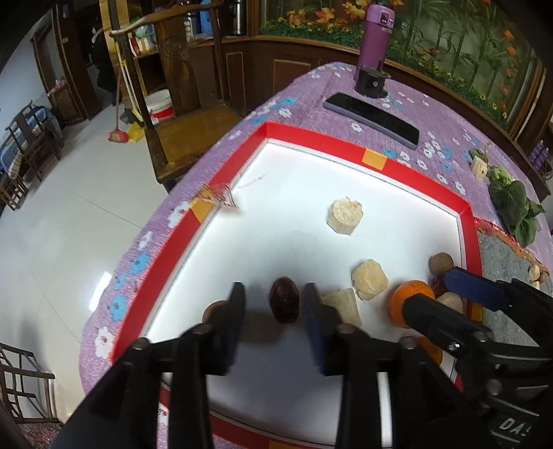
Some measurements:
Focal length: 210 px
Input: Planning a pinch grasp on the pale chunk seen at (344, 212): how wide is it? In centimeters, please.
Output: About 2.5 centimeters.
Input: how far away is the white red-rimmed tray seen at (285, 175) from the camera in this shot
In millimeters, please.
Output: About 202 millimeters.
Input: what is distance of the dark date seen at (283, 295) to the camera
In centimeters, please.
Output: About 11.0 centimeters.
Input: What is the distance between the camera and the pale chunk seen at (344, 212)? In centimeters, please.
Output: About 15.8 centimeters.
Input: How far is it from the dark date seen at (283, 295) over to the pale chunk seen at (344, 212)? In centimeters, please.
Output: About 8.4 centimeters.
